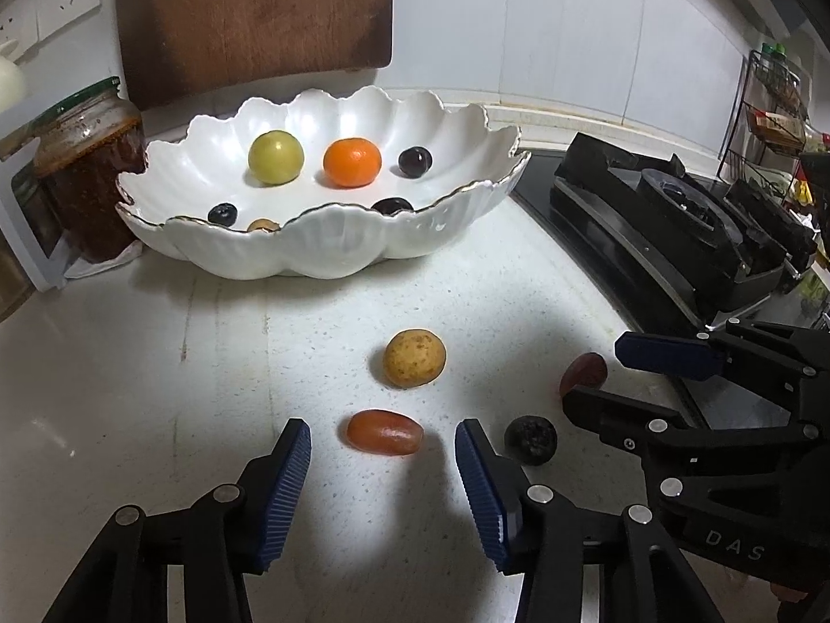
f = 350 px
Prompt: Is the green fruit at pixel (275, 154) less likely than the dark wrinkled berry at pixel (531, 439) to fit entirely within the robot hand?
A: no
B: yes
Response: B

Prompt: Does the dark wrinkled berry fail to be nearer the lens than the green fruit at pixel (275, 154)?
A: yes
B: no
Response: B

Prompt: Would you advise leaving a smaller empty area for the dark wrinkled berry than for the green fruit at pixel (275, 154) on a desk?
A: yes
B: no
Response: A

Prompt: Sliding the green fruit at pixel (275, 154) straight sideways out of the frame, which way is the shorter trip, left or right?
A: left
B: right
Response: A

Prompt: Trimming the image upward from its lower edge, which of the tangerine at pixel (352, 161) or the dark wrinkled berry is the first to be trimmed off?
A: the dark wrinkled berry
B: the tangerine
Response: A

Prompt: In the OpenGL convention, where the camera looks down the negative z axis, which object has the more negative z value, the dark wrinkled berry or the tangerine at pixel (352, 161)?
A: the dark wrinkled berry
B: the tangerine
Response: B

